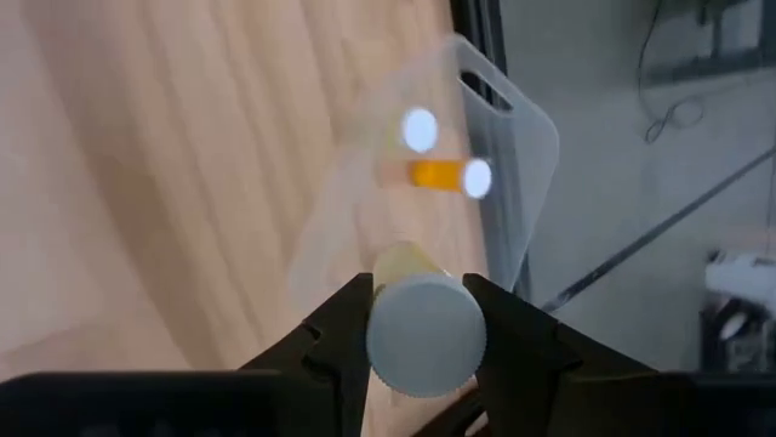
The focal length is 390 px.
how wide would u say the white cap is Approx. 2.5 cm.
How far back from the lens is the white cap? Approx. 8.0 cm.
